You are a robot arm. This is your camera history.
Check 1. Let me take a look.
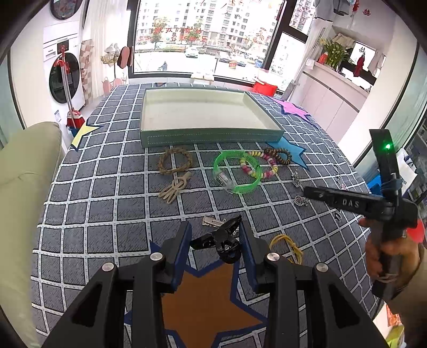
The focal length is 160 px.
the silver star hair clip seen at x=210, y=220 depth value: 19.3 centimetres.
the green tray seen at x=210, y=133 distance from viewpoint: 27.4 centimetres.
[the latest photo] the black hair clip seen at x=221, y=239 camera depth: 10.8 centimetres.
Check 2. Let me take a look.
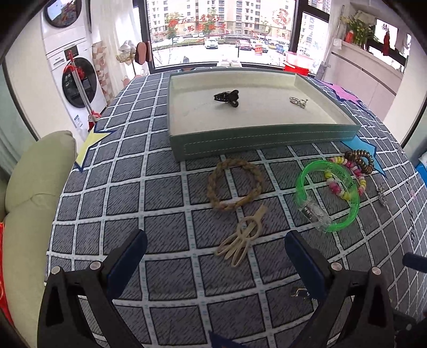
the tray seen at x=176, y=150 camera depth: 15.5 centimetres.
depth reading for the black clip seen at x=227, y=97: 22.2 centimetres.
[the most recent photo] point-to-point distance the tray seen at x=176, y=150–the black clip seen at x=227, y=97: 12.9 centimetres.
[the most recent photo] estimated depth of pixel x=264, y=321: 8.5 centimetres.
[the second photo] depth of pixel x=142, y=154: 17.9 centimetres.
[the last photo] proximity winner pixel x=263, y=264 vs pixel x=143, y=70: Pixel x=263, y=264.
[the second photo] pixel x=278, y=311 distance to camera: 8.9 centimetres.
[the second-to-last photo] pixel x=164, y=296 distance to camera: 13.3 centimetres.
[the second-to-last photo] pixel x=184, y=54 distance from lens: 154.2 centimetres.
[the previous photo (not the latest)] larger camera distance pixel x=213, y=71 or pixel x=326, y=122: Pixel x=213, y=71.
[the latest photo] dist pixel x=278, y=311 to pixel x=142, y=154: 20.7 centimetres.
